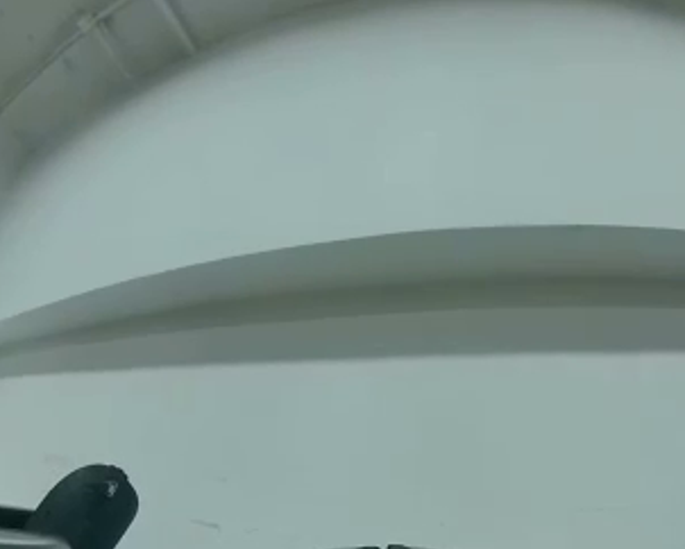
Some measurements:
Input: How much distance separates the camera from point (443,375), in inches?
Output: 22.6 inches.
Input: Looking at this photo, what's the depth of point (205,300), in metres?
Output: 0.821 metres.
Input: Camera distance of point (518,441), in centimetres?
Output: 46.6 centimetres.
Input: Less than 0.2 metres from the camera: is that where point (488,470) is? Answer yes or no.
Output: No.
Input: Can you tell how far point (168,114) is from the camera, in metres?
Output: 1.320 metres.
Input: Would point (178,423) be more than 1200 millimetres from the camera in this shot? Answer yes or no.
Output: No.
